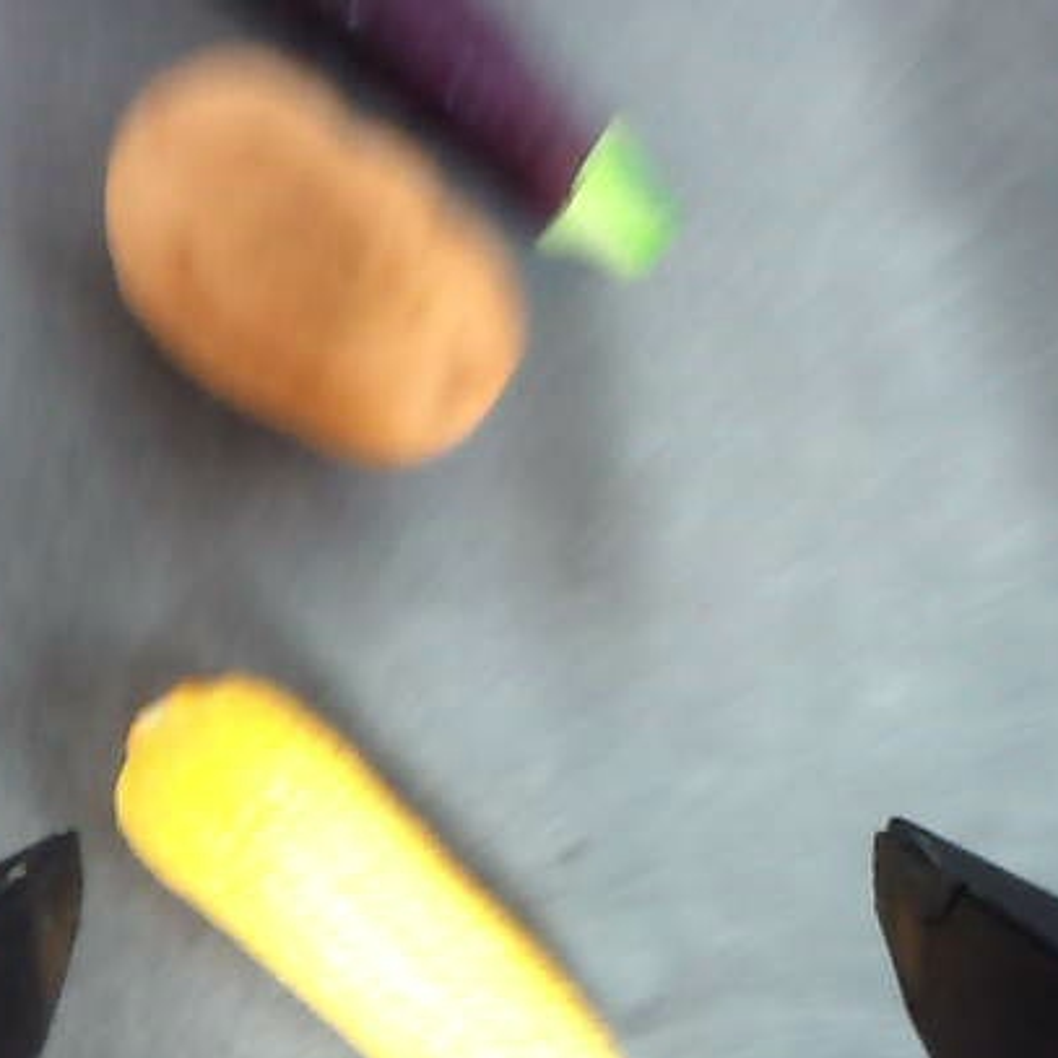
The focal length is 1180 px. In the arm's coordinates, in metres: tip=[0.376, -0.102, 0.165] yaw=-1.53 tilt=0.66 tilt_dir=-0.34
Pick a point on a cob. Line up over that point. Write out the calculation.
Cob: at (380, 926)
Spot straight below the gripper: (336, 891)
Offset right in the picture: about 0.010 m
Offset up in the picture: about -0.007 m
Picture right, in the arm's axes = (cos(yaw), sin(yaw)) = (cos(-1.53), sin(-1.53)) = (0.041, -0.999)
Picture up, in the arm's axes = (-sin(yaw), cos(yaw)) = (0.999, 0.041)
Move = offset right * picture right + offset up * picture up = 0.010 * (0.041, -0.999) + (-0.007) * (0.999, 0.041) = (-0.007, -0.010) m
New position = tip + move = (0.376, -0.102) + (-0.007, -0.010) = (0.369, -0.112) m
Length of the move = sqrt((-0.007)^2 + (-0.010)^2) = 0.012 m
Lined up already (within 0.02 m)? 0.012 < 0.02, so yes
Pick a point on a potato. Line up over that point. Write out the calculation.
Potato: at (313, 256)
Spot straight below the gripper: (336, 891)
Offset right in the picture: about -0.010 m
Offset up in the picture: about 0.128 m
Picture right, in the arm's axes = (cos(yaw), sin(yaw)) = (cos(-1.53), sin(-1.53)) = (0.041, -0.999)
Picture up, in the arm's axes = (-sin(yaw), cos(yaw)) = (0.999, 0.041)
Move = offset right * picture right + offset up * picture up = -0.010 * (0.041, -0.999) + 0.128 * (0.999, 0.041) = (0.127, 0.015) m
New position = tip + move = (0.376, -0.102) + (0.127, 0.015) = (0.503, -0.087) m
Length of the move = sqrt(0.127^2 + 0.015^2) = 0.128 m
Lined up already (within 0.02 m)? 0.128 >= 0.02, so no
